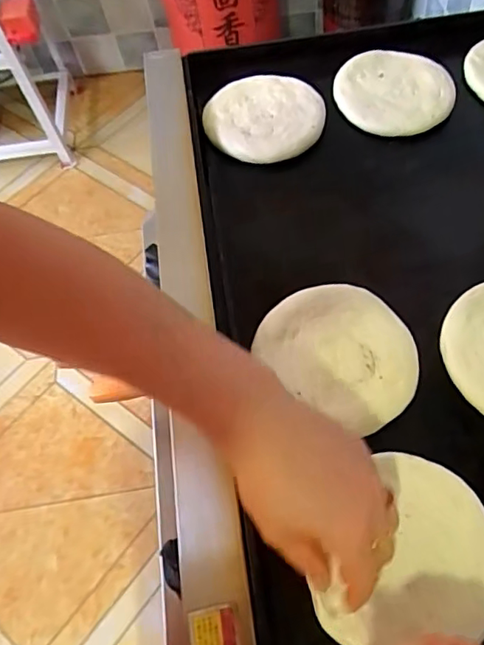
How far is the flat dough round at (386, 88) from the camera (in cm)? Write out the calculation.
Edges: (332, 93), (456, 93)
True span: about 13.9 cm
Apparent span = 456 - 332 = 124 px
Focal length: about 540 px
Distance = focal length * true span / apparent span = 540 * 13.9 / 124 = 60.5 cm
